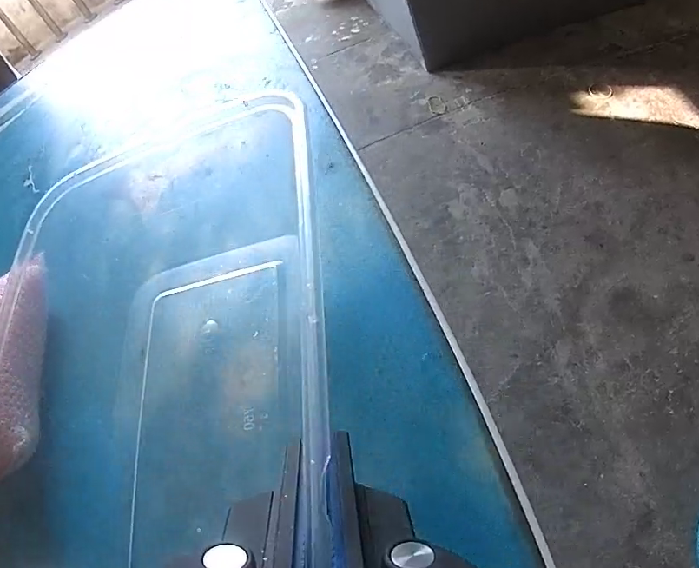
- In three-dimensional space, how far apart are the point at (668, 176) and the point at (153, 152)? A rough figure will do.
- 73 cm.
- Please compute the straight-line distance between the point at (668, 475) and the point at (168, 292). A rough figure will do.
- 57 cm.
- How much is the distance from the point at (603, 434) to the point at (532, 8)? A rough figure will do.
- 77 cm.
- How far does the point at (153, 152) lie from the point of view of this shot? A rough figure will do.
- 26 cm.
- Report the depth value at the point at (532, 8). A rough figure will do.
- 88 cm.
